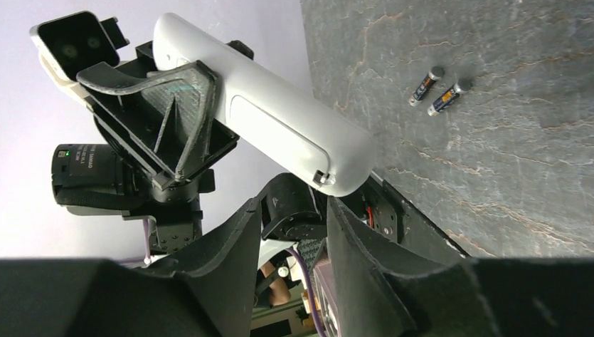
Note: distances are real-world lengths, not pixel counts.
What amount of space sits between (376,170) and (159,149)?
275mm

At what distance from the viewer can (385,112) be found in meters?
0.331

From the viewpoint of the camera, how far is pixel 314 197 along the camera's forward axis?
40.5 cm

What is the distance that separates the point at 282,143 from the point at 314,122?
2.0 cm

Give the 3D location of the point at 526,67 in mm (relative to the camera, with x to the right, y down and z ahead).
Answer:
(122, -54, 162)

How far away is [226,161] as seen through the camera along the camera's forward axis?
695 millimetres

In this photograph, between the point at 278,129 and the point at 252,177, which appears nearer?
the point at 278,129

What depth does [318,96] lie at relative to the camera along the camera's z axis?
1.912 ft

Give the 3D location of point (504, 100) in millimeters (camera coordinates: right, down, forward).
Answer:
(123, -40, 180)

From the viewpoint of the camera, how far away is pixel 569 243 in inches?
6.39

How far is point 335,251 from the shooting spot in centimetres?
11.4

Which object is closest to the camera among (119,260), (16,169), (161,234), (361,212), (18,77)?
(161,234)

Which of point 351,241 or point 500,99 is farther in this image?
point 500,99

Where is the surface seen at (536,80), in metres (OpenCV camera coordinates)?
(0.125, -0.046, 0.159)

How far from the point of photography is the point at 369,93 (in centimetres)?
35.9

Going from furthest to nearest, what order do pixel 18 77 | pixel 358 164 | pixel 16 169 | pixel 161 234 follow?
pixel 16 169 → pixel 18 77 → pixel 161 234 → pixel 358 164

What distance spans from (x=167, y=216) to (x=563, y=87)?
12.67 inches

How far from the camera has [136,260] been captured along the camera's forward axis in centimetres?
74.9

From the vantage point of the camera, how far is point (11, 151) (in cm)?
59.3

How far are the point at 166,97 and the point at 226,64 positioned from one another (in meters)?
0.049

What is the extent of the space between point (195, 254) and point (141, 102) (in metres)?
0.158

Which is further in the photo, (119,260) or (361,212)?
(119,260)

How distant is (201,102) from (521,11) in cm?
17.2
